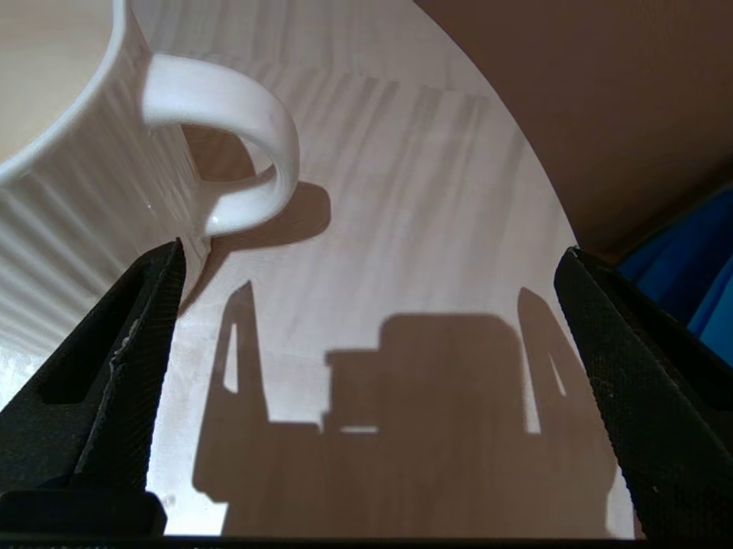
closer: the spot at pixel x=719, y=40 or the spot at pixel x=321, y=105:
The spot at pixel x=321, y=105
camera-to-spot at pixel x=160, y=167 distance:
0.122 m
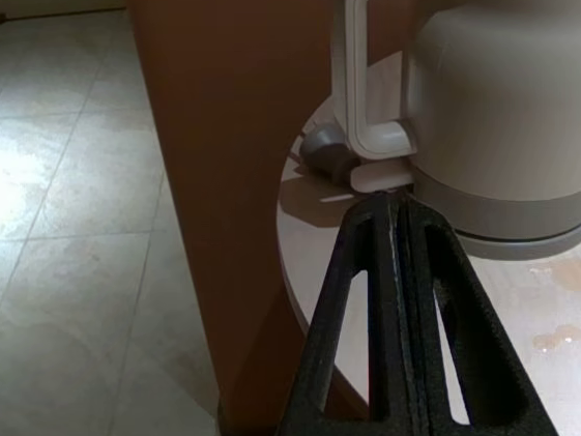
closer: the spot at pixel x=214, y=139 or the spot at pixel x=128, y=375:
The spot at pixel x=214, y=139
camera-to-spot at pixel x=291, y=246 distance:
0.472 m
